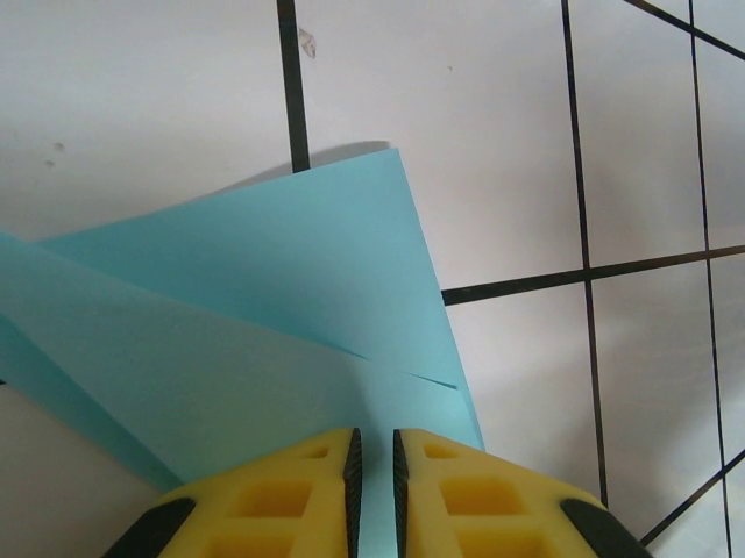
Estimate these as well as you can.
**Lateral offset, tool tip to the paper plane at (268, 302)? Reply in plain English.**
The sideways correction needed to align the end effector with the paper plane at (268, 302) is 2.1 centimeters left.

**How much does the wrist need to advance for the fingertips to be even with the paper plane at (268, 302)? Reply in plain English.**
Ignoring sideways offset, the paper plane at (268, 302) is ahead of the fingertips along the gripper's axis by 0.8 centimeters.

